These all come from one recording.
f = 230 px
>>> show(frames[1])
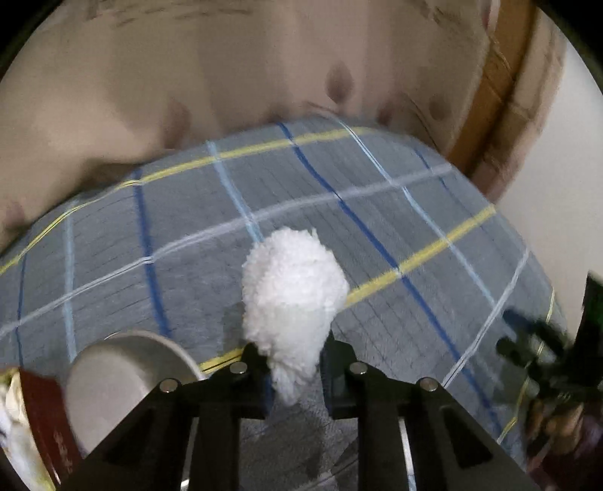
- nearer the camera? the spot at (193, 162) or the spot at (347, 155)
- The spot at (193, 162)
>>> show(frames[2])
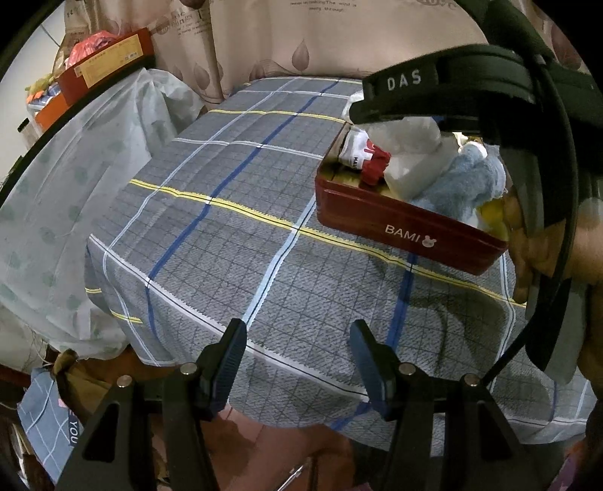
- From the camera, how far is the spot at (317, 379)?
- 139 millimetres
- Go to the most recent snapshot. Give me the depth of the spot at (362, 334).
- 101 millimetres
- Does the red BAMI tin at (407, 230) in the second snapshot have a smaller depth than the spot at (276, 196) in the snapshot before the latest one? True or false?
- True
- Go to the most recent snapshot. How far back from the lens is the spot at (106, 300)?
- 260 millimetres
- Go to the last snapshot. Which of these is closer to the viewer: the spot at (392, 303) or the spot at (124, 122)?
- The spot at (392, 303)
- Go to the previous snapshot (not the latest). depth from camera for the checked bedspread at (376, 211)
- 236 millimetres
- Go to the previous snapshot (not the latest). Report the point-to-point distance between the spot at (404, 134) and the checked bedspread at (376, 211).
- 252 millimetres
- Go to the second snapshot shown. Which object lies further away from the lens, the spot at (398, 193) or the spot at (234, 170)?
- The spot at (234, 170)
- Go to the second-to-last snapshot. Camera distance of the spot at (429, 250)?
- 219 millimetres
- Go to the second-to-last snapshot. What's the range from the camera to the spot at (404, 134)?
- 359 millimetres
